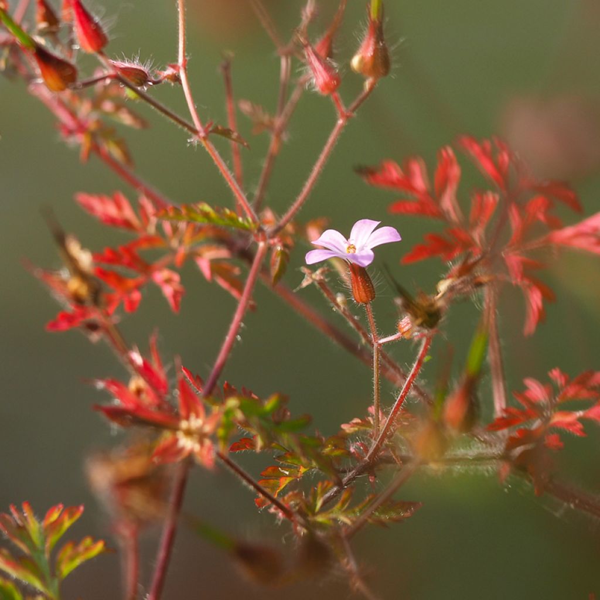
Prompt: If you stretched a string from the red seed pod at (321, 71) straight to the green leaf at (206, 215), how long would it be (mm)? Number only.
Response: 28

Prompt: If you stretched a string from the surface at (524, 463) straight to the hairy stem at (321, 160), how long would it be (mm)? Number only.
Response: 54

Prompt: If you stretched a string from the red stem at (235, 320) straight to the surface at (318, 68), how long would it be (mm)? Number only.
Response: 39

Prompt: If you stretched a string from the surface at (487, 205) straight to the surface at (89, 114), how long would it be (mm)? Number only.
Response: 81

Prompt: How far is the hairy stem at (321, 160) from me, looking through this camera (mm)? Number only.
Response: 135

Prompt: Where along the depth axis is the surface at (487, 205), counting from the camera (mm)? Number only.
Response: 151

